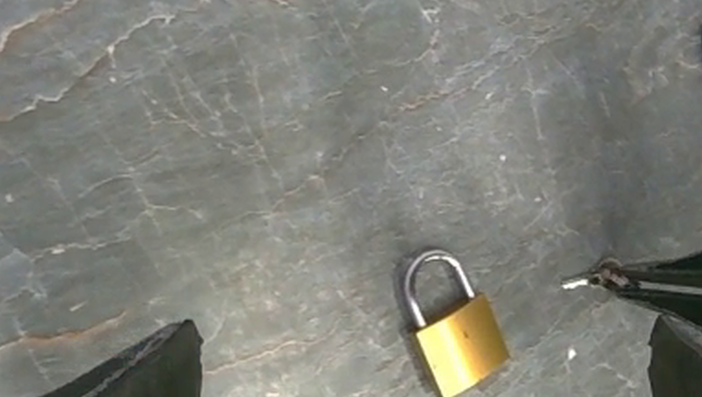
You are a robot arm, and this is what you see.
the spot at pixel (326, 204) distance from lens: 311 millimetres
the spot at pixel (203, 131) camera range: 293 millimetres
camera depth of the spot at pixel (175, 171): 289 millimetres
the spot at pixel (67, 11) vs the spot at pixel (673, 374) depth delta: 151 millimetres
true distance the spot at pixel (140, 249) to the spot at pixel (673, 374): 201 millimetres
